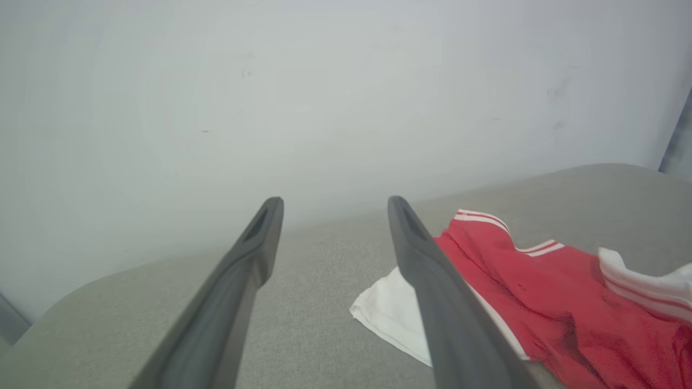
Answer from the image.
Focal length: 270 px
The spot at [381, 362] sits twenty-three centimetres from the camera.
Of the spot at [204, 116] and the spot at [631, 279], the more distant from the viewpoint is the spot at [204, 116].
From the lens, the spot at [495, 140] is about sixty-six centimetres away.
